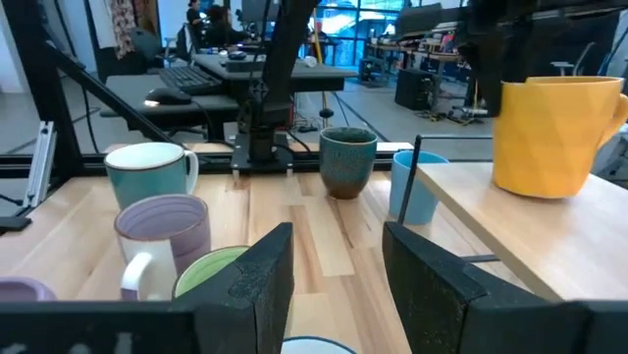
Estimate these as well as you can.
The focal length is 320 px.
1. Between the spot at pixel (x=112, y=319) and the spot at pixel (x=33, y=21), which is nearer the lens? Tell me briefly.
Looks like the spot at pixel (x=112, y=319).
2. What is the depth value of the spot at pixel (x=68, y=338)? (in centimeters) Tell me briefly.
3.6 centimeters.
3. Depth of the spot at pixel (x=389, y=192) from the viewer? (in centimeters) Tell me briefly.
The spot at pixel (x=389, y=192) sits about 61.1 centimeters away.
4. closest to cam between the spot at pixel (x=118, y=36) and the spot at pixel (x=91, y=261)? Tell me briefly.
Going with the spot at pixel (x=91, y=261).
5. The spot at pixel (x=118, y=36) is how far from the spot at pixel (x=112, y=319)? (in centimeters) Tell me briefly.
They're about 420.9 centimeters apart.
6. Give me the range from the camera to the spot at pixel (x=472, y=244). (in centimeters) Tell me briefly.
About 47.1 centimeters.
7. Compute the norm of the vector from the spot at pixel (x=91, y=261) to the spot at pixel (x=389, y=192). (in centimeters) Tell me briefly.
Roughly 48.1 centimeters.
